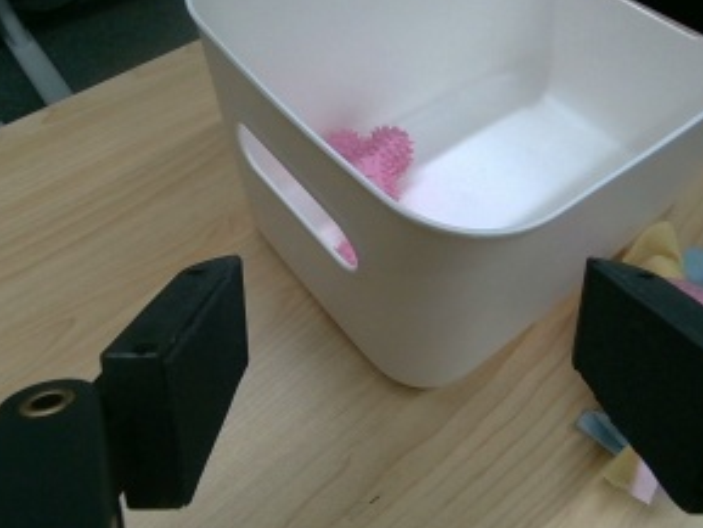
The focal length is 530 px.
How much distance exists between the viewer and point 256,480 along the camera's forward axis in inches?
9.78

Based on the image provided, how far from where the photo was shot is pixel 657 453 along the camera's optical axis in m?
0.071

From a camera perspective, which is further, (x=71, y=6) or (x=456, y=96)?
(x=71, y=6)

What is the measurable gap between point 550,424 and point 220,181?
0.245 m

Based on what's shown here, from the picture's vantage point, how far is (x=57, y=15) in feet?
5.054

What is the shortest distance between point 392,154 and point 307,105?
0.190ft

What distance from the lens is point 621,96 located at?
345 mm

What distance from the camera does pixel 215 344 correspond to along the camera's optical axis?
78 millimetres

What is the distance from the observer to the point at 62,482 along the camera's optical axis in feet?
0.162

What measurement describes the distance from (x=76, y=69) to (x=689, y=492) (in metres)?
1.649

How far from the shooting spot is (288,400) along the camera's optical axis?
26.9cm

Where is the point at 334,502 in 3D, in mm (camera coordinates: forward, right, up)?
(244, -8, -110)

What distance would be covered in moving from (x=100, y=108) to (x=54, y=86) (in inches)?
44.27

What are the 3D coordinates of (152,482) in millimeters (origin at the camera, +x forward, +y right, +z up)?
(66, -25, -27)

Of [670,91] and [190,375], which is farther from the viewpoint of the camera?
[670,91]

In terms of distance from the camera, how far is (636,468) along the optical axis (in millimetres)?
223

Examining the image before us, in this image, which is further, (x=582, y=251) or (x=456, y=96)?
(x=456, y=96)

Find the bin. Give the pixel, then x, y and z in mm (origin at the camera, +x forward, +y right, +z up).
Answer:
(475, 288), at (172, 41, -8)
